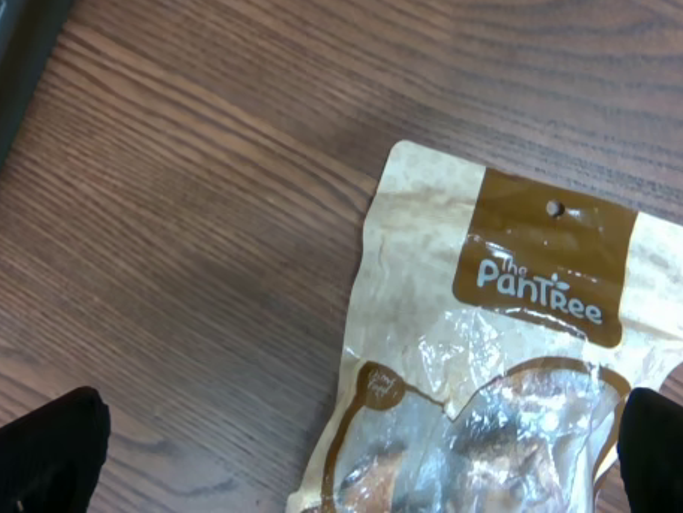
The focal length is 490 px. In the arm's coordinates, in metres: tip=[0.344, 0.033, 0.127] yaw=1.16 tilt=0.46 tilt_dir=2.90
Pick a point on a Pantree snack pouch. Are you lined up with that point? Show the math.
Pantree snack pouch: at (538, 295)
Where the gripper would land: (376, 320)
Error right in the picture ≈ 0.067 m
Error up in the picture ≈ 0.013 m
Picture right, in the arm's axes = (cos(yaw), sin(yaw)) = (cos(1.16), sin(1.16)) = (0.399, 0.917)
Picture up, in the arm's axes = (-sin(yaw), cos(yaw)) = (-0.917, 0.399)
Move = error right · picture right + error up · picture up = 0.067 · (0.399, 0.917) + 0.013 · (-0.917, 0.399) = (0.015, 0.067) m
New position = tip + move = (0.344, 0.033) + (0.015, 0.067) = (0.359, 0.100) m
Distance to move = √(0.015² + 0.067²) = 0.069 m
Lined up (within 0.02 m)? 0.069 ≥ 0.02, so no
